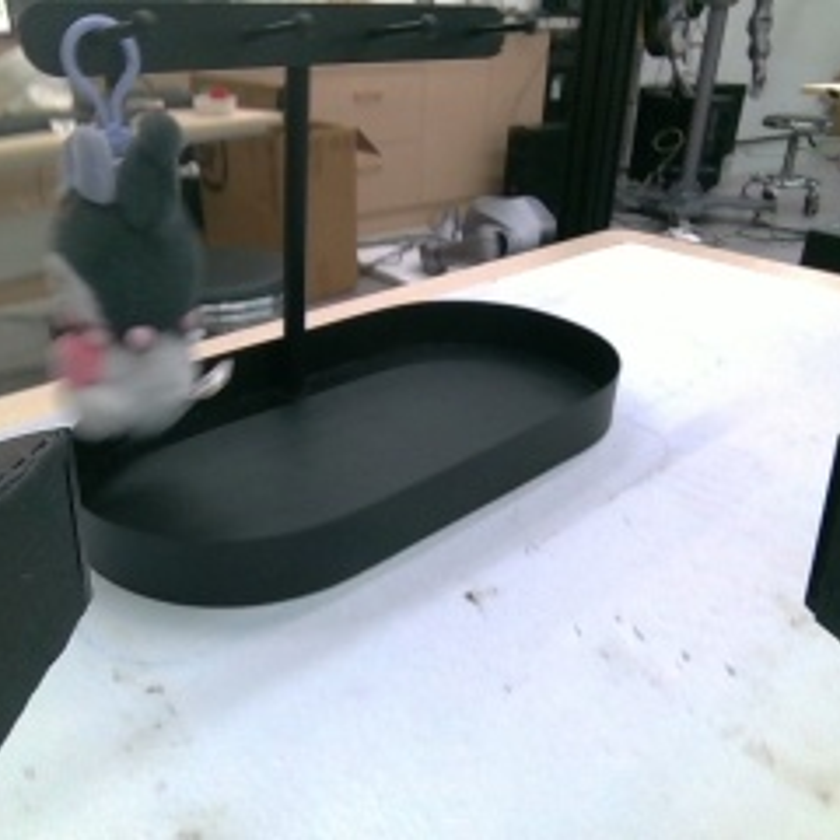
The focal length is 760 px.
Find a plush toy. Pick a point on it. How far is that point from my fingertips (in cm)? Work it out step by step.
Where the fingertips would meet: at (436, 470), depth ~ 11.4 cm
Plush toy: at (127, 260), depth ~ 29.8 cm
Forward = object depth - fingertip depth = 29.8 - 11.4 = 18.4 cm
Right of the fingertips ~ -10.5 cm
Down from the fingertips ~ -7.0 cm
Distance = sqrt(forward**2 + right**2 + down**2) = sqrt(18.4**2 + (-10.5)**2 + (-7.0)**2) = 22.3 cm
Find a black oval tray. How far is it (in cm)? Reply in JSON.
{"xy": [446, 397], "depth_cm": 42.4}
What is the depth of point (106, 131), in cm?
28.7
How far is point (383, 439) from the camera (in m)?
0.38
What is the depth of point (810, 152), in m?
4.06
